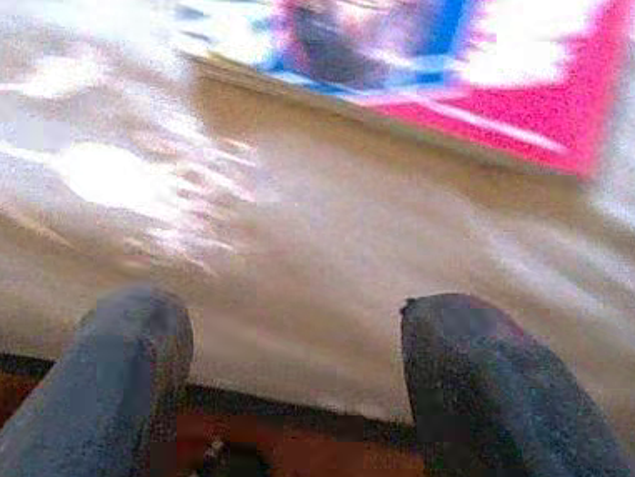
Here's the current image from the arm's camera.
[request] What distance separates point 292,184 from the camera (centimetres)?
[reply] Roughly 21.2 cm.
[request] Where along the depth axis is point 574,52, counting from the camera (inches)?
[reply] Maybe 8.3 in.
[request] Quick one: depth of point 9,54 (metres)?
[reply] It's roughly 0.201 m from the lens.
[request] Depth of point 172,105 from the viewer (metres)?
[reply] 0.207 m.
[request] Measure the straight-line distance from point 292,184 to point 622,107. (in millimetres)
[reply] Roughly 107 mm.
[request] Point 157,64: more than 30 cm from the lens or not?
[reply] Nope.
